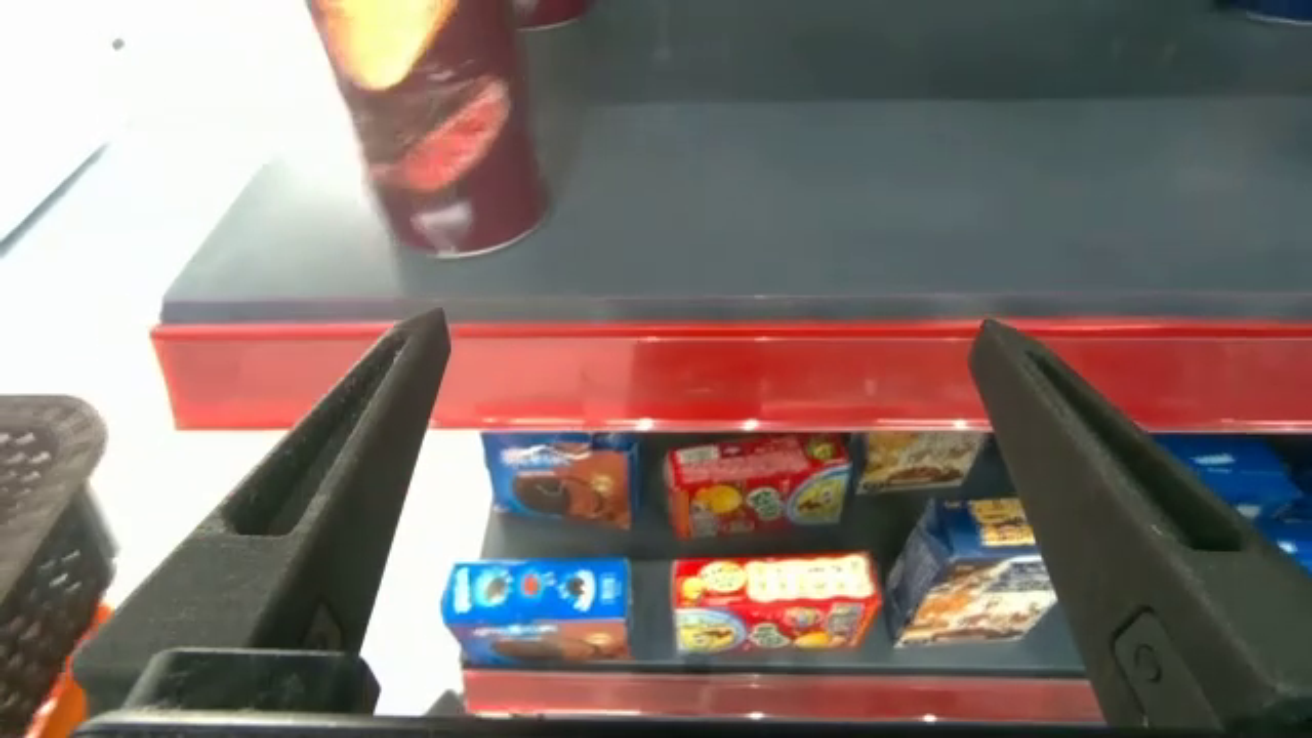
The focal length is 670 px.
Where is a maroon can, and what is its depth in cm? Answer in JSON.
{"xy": [435, 124], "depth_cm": 21.7}
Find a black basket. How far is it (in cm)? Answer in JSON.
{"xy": [42, 534], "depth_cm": 25.5}
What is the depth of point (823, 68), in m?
0.347
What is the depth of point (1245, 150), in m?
0.288
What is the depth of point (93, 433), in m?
0.283
